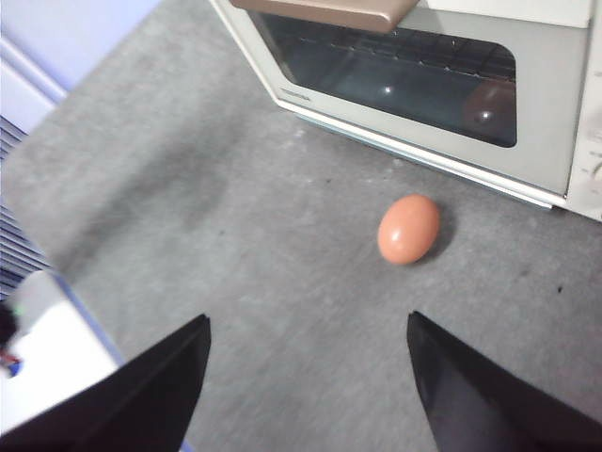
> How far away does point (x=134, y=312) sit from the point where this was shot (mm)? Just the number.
433
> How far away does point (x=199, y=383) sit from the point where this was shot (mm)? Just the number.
112
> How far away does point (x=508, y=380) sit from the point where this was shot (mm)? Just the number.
83
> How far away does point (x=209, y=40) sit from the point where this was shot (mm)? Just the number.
634
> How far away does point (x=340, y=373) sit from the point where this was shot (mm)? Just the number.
323
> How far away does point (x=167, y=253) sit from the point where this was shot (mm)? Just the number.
455
